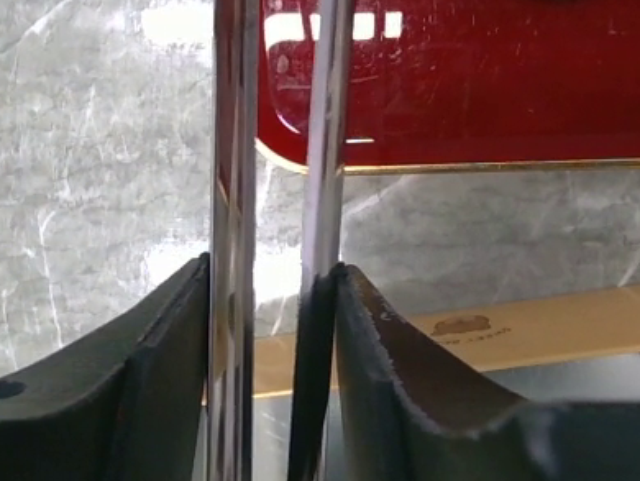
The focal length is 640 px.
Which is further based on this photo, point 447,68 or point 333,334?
point 447,68

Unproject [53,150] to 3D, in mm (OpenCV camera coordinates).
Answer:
(-102, -34, 241)

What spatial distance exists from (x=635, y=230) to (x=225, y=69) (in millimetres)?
148

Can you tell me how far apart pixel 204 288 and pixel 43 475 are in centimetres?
8.0

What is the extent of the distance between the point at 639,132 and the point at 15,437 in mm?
205

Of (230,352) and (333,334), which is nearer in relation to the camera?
(333,334)

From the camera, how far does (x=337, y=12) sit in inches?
5.64

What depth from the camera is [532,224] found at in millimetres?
221

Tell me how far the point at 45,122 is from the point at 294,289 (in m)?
0.11

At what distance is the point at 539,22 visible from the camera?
20.2 cm

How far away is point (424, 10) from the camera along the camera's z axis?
0.21m

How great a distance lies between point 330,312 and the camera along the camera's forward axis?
0.466 ft

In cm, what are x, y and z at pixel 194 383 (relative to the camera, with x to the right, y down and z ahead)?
(-2.4, 2.8, 12.5)

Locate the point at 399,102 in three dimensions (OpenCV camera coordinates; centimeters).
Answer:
(2.7, -4.6, 21.5)

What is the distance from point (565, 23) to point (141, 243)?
0.549 ft

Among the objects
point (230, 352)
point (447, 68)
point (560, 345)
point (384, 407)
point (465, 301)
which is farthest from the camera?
point (465, 301)

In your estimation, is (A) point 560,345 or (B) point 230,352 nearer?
(B) point 230,352

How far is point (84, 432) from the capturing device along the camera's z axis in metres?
0.06

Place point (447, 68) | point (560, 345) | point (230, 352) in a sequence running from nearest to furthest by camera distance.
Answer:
point (230, 352)
point (560, 345)
point (447, 68)

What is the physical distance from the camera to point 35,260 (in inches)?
9.95

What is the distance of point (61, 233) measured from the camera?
0.25 meters

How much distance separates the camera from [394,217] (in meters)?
0.23

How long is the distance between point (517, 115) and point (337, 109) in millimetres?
88
